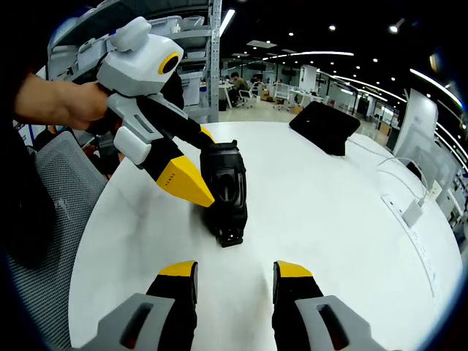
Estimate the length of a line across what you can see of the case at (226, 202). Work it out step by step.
Real size ≈ 11.0 cm
Edges: (220, 143), (231, 245)
Apparent size = √((231 - 220)² + (245 - 143)²) = 103 px
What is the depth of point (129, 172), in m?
0.268
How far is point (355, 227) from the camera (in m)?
0.180
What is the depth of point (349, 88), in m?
3.707
